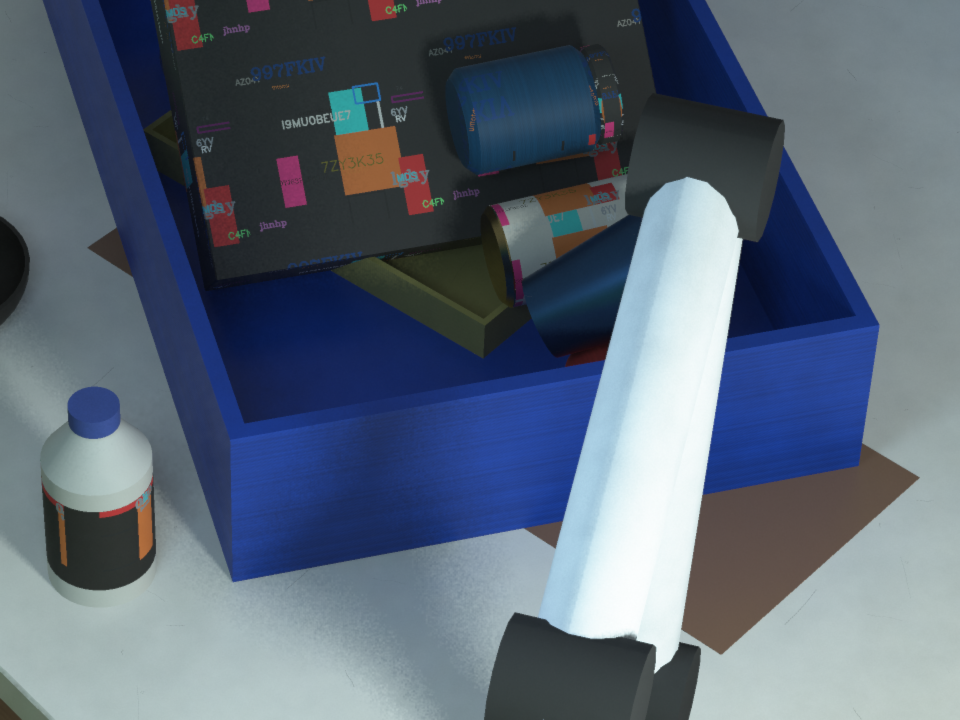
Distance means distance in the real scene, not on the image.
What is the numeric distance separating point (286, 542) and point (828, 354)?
0.345 meters

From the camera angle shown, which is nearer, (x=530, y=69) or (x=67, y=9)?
(x=530, y=69)

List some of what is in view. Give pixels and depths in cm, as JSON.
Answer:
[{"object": "jar", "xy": [533, 107], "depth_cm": 229.2}]

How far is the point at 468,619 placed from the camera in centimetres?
216.6

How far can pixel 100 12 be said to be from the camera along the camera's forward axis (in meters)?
2.382

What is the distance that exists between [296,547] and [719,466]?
0.267 metres

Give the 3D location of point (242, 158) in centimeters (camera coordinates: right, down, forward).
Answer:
(-15.1, -12.8, 232.2)

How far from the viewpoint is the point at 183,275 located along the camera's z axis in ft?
7.214

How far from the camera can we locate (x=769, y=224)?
2326 mm

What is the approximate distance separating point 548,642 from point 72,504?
54.9cm

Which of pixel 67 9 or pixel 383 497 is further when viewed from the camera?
pixel 67 9

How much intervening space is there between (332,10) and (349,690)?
473 mm

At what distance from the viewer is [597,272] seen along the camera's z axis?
2197mm

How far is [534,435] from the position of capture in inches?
85.36

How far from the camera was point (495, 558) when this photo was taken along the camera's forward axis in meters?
2.203

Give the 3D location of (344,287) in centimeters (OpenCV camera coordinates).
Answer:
(-8.8, -4.7, 237.0)

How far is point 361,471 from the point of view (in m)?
2.147
